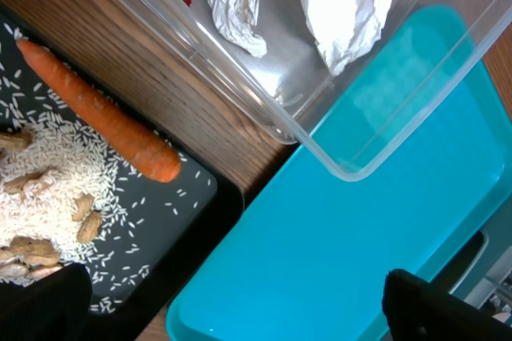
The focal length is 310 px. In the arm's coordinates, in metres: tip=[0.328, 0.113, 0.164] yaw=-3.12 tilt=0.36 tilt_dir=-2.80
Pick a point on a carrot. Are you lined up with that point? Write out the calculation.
Carrot: pixel (137, 143)
Spot straight below the gripper: (170, 154)
Gap right in the picture ~ -0.022 m
Gap up in the picture ~ 0.009 m
Picture right, in the arm's axes = (cos(yaw), sin(yaw)) = (cos(-3.12), sin(-3.12)) = (-1.000, -0.022)
Picture up, in the arm's axes = (-sin(yaw), cos(yaw)) = (0.022, -1.000)
Move = gap right * picture right + gap up * picture up = -0.022 * (-1.000, -0.022) + 0.009 * (0.022, -1.000) = (0.022, -0.009) m
Goal = tip + move = (0.328, 0.113) + (0.022, -0.009) = (0.350, 0.104) m
Length of the move = sqrt(0.022**2 + (-0.009)**2) = 0.024 m
Lined up (within 0.02 m)? 0.024 >= 0.02, so no
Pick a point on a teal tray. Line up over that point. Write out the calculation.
Teal tray: pixel (286, 284)
Spot straight below the gripper: (170, 154)
Gap right in the picture ~ 0.121 m
Gap up in the picture ~ -0.170 m
Picture right, in the arm's axes = (cos(yaw), sin(yaw)) = (cos(-3.12), sin(-3.12)) = (-1.000, -0.022)
Picture up, in the arm's axes = (-sin(yaw), cos(yaw)) = (0.022, -1.000)
Move = gap right * picture right + gap up * picture up = 0.121 * (-1.000, -0.022) + (-0.170) * (0.022, -1.000) = (-0.125, 0.167) m
Goal = tip + move = (0.328, 0.113) + (-0.125, 0.167) = (0.203, 0.280) m
Length of the move = sqrt((-0.125)**2 + 0.167**2) = 0.209 m
Lined up already (within 0.02 m)? 0.209 >= 0.02, so no
